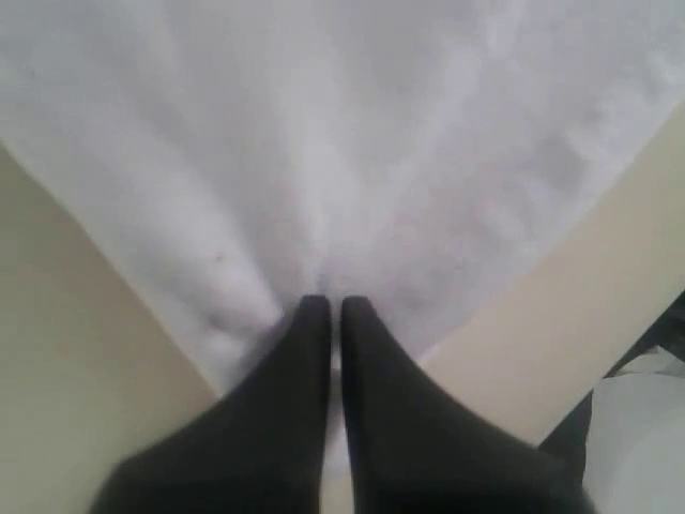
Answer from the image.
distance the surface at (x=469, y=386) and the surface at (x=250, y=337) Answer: About 8 centimetres apart.
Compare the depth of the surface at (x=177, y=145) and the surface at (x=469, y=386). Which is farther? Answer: The surface at (x=469, y=386) is more distant.
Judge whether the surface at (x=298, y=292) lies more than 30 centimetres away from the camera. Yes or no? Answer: No
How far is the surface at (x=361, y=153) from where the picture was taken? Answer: Looks like 13 centimetres.
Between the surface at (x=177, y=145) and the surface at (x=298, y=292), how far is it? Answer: Close to 5 centimetres.
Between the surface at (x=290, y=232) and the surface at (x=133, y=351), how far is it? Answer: roughly 4 centimetres
